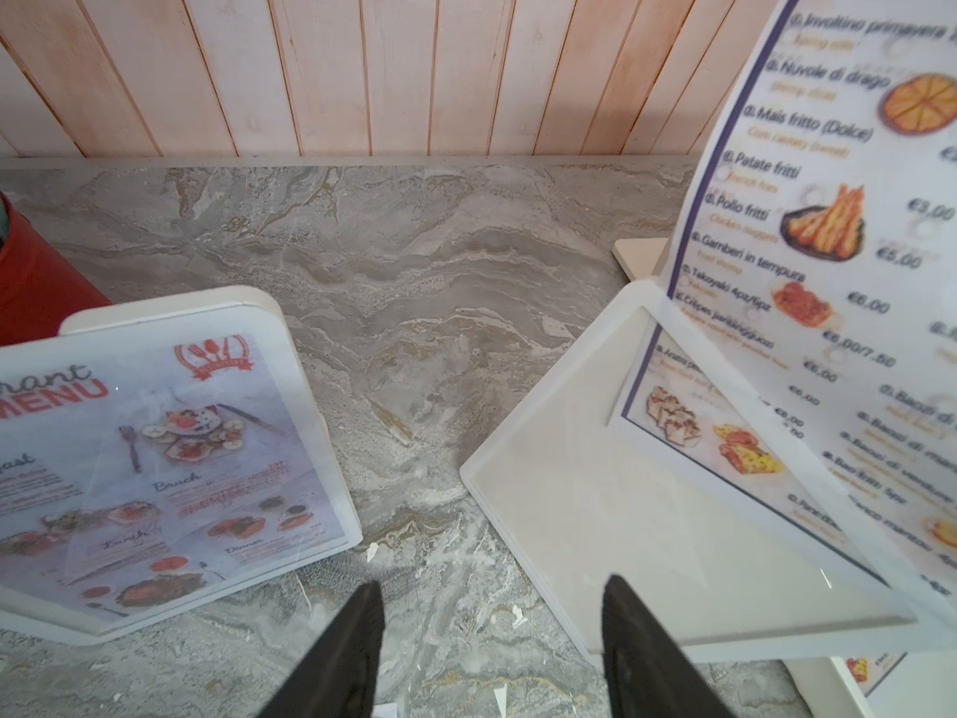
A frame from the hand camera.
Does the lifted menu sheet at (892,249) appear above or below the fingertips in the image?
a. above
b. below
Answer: a.
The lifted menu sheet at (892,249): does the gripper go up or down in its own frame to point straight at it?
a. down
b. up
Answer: b.
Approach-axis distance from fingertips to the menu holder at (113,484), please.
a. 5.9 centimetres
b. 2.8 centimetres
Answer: a.
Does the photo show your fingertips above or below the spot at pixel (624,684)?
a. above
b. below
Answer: a.
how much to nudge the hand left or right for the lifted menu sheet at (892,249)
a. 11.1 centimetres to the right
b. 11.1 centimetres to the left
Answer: a.
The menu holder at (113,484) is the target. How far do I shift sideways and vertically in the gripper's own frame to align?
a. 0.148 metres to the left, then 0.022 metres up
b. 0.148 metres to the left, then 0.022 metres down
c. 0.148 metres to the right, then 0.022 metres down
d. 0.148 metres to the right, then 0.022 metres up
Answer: b.
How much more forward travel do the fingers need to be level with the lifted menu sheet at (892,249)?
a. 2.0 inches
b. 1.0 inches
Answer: a.
